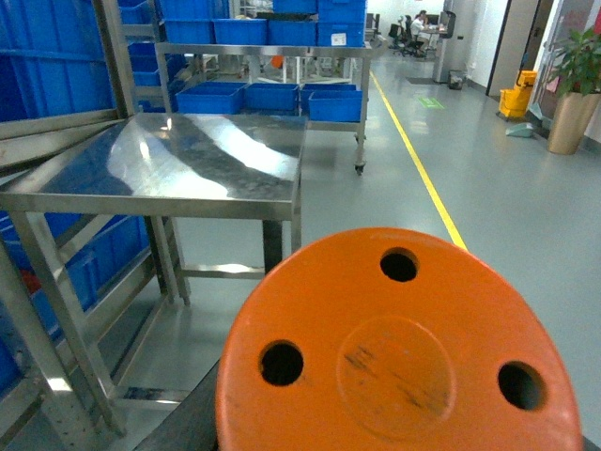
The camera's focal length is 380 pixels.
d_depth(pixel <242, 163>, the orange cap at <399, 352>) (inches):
30.1
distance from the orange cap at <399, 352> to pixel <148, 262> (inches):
59.7
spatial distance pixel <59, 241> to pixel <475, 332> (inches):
36.2
